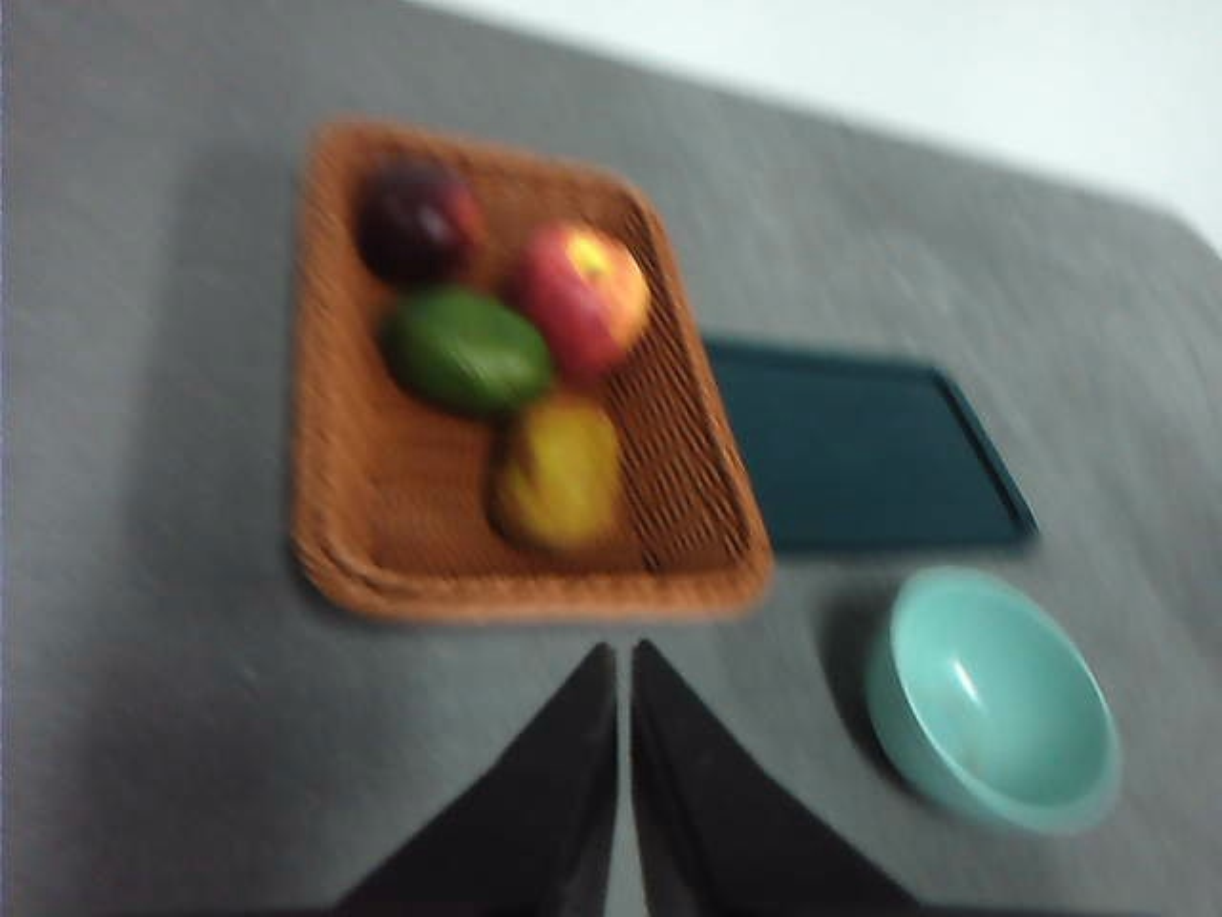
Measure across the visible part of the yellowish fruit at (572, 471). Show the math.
Actual size: about 5.7 cm
Edge pixels: (499, 471), (621, 471)
Size in pixels = 621 - 499 = 122 px
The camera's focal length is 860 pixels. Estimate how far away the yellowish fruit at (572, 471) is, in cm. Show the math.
Depth = focal length * actual size / size in pixels = 860 * 5.7 / 122 = 40.2 cm
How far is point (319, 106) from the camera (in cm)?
54.6
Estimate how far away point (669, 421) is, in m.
0.439
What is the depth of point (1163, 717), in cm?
51.3
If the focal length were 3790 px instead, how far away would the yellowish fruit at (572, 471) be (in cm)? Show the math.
Depth = focal length * actual size / size in pixels = 3790 * 5.7 / 122 = 177.1 cm
